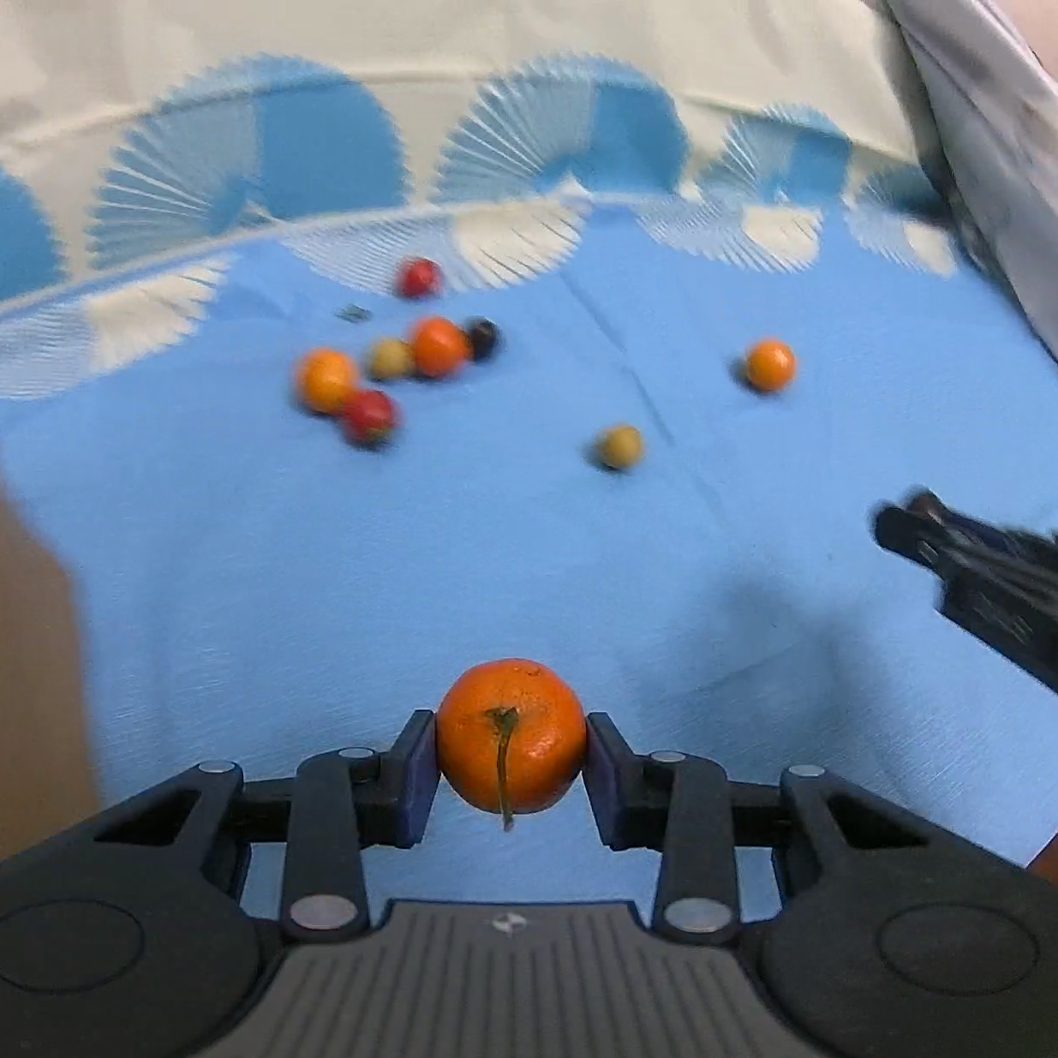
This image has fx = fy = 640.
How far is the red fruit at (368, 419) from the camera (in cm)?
35.9
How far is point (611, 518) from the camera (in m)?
0.338
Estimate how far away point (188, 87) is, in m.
0.335
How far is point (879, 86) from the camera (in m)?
0.539
